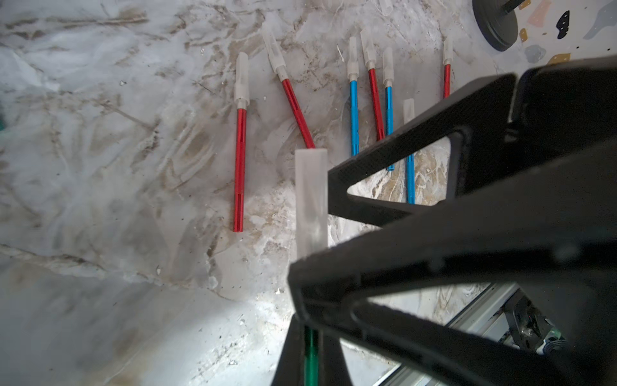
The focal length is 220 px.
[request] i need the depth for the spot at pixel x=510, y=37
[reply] about 15.6in
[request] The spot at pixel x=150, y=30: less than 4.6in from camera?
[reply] no
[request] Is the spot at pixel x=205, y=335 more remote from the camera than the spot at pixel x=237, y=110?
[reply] no
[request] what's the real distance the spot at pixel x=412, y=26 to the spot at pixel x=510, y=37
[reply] about 9.8in
